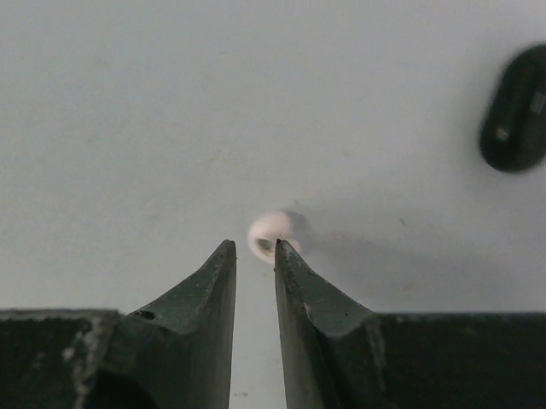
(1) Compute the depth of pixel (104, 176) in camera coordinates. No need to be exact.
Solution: 160 mm
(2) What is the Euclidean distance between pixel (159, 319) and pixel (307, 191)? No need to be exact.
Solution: 125 mm
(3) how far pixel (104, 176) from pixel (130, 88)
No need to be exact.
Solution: 41 mm
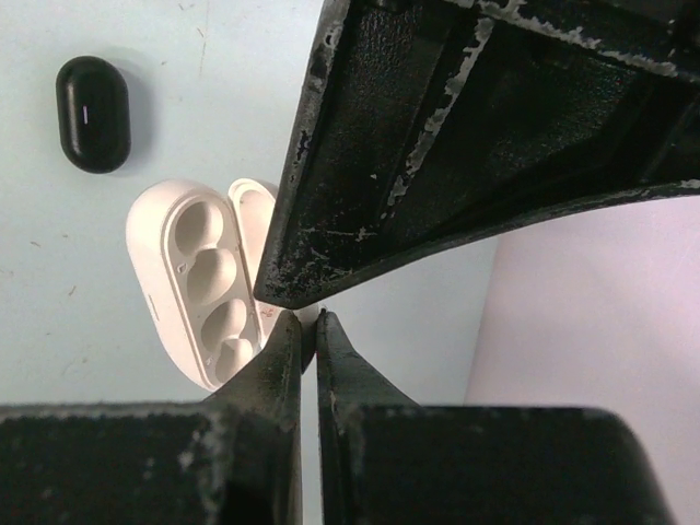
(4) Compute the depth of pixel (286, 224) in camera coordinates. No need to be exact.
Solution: 106 mm
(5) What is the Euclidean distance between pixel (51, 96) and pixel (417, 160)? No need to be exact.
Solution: 266 mm
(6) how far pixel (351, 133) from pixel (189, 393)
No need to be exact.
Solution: 321 mm
